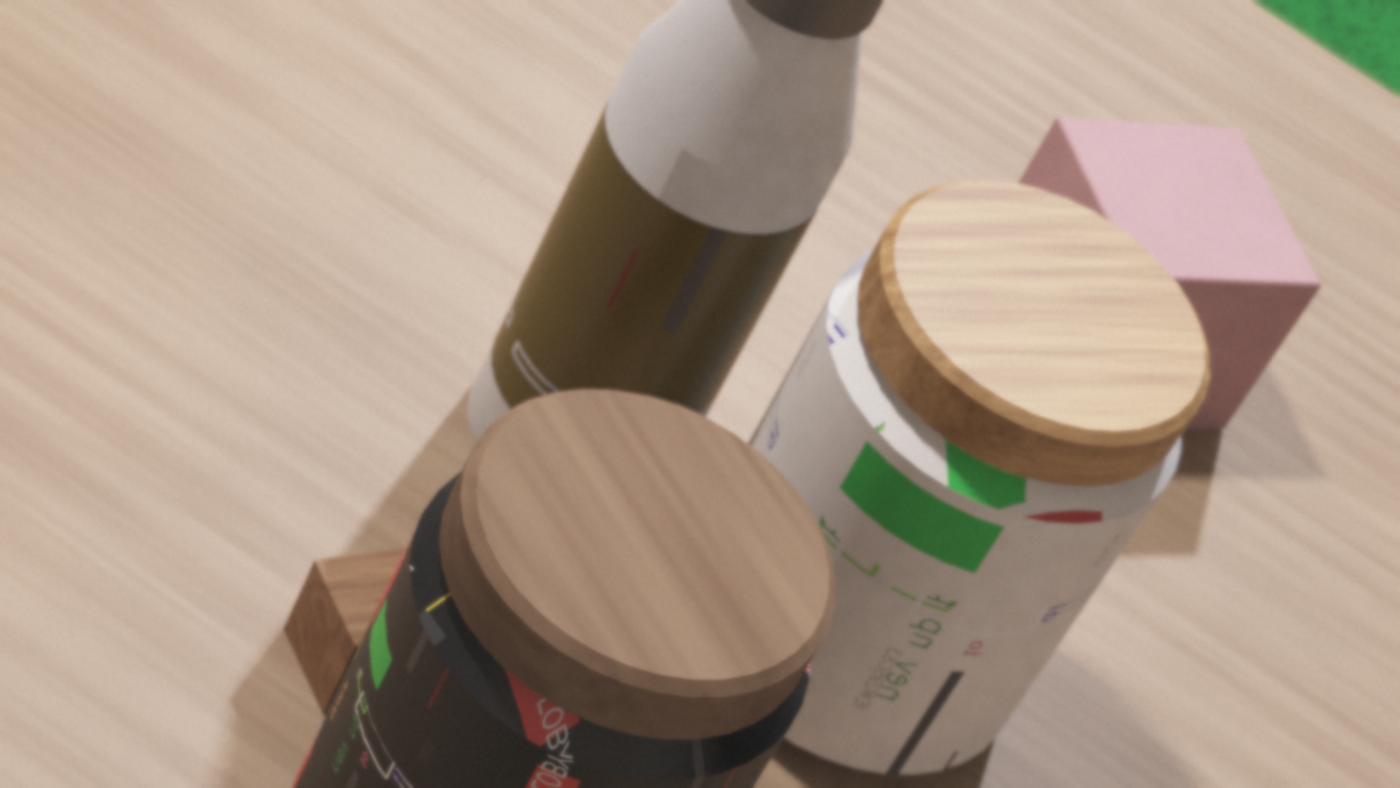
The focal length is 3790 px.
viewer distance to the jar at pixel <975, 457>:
0.676 meters
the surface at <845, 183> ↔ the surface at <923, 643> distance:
0.183 meters
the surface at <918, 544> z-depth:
0.686 meters
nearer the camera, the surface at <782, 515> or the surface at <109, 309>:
The surface at <782, 515>
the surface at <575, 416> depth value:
0.627 meters
